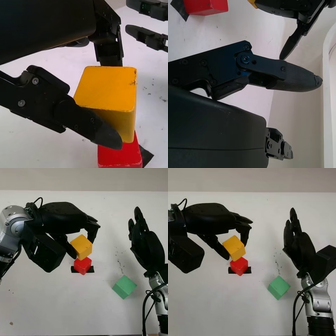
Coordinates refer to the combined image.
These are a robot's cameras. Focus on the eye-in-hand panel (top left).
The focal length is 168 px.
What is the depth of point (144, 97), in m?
0.273
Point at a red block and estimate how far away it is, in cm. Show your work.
Pixel: (120, 161)
Endpoints: (97, 152), (140, 152)
Size in the image = 140 − 97 = 43 px
Actual size ≈ 4.5 cm
Distance = focal length × actual size ÷ size in the image = 168 × 4.5 ÷ 43 = 17.6 cm
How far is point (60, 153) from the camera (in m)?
0.225
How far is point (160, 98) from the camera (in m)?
0.268
